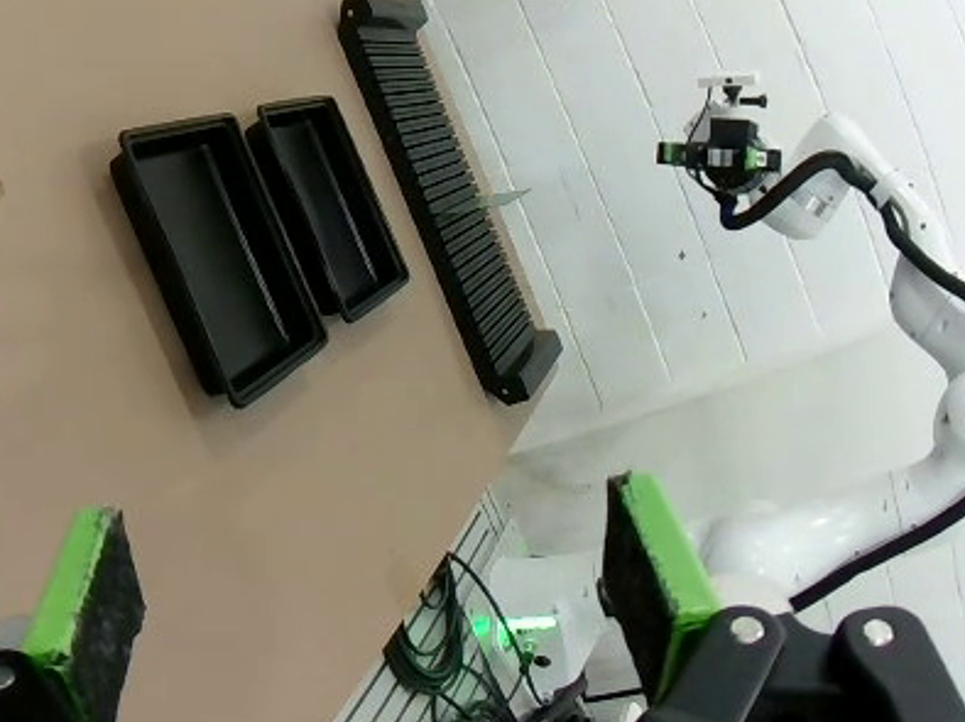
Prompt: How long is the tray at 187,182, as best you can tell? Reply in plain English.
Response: The estimated length of the tray at 187,182 is 18.9 centimetres.

